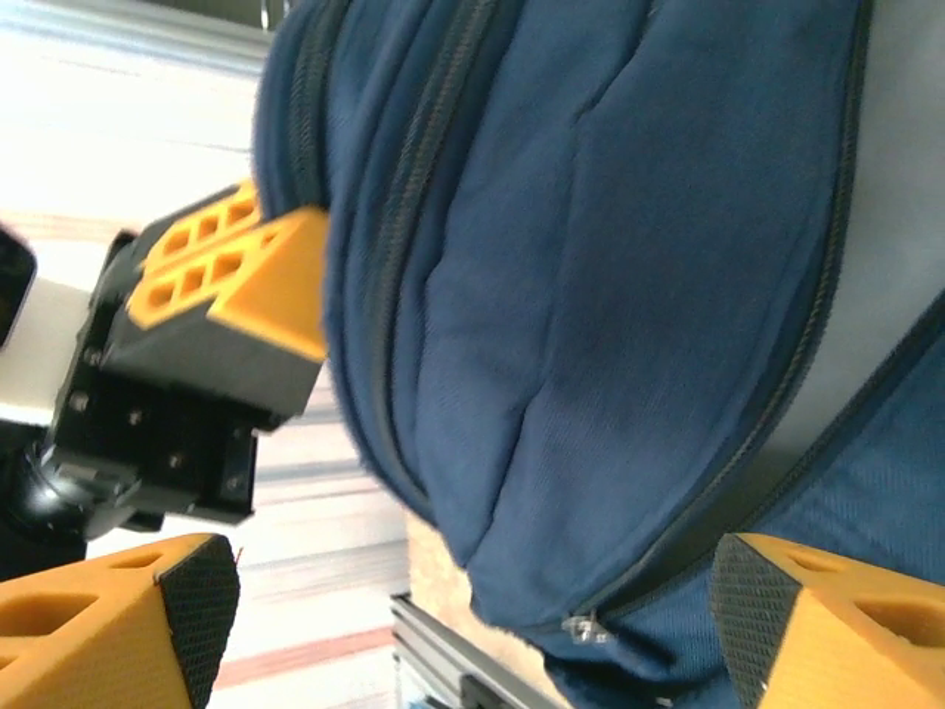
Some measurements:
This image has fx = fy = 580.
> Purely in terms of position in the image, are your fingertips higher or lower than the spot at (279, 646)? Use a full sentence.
In the image, the fingertips appear higher than the spot at (279, 646).
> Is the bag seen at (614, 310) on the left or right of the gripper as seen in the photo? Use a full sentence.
Measured against the claw, the bag seen at (614, 310) lies right.
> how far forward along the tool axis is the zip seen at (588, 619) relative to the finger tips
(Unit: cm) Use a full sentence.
The forward offset of the zip seen at (588, 619) from the gripper's fingertips along the gripper's pointing direction is 5.0 cm.
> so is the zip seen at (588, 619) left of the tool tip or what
Nope.
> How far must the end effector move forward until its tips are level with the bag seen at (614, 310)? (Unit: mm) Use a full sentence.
The along-axis distance from the fingertips to the bag seen at (614, 310) works out to 53 mm.
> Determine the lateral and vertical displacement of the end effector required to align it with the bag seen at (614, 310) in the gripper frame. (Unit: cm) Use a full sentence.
It's 3.1 cm right and 2.2 cm up in the gripper's frame.
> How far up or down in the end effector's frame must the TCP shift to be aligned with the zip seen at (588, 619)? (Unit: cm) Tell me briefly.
Move 7.7 cm down.
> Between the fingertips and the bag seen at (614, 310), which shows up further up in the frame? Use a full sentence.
In the frame, the bag seen at (614, 310) appears further up.
